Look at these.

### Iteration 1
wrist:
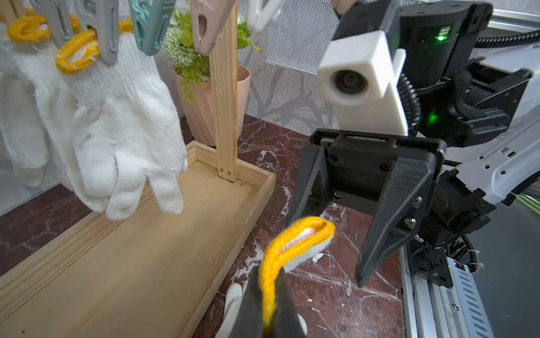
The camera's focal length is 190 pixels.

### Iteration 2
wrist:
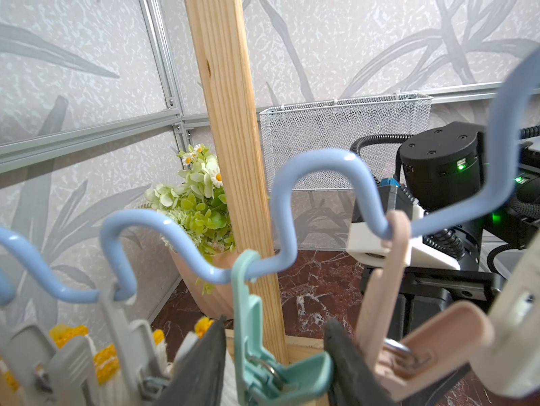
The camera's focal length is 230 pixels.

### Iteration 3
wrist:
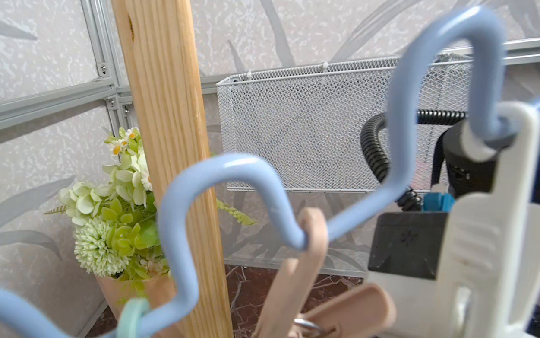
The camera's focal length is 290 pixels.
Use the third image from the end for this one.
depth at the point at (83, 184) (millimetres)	202
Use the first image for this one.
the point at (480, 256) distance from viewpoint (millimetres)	407
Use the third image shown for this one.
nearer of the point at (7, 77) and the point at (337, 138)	point at (7, 77)
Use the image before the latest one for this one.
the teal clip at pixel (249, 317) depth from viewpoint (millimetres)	88
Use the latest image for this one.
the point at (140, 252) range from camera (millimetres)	301
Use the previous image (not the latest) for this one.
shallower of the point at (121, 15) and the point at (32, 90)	point at (32, 90)
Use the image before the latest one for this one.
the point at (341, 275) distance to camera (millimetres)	571
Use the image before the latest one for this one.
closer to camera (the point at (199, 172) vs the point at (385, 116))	point at (199, 172)
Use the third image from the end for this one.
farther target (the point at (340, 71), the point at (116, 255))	point at (116, 255)
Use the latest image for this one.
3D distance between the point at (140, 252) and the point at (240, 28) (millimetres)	422
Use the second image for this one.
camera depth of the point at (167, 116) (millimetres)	592
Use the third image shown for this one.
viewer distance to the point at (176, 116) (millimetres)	191
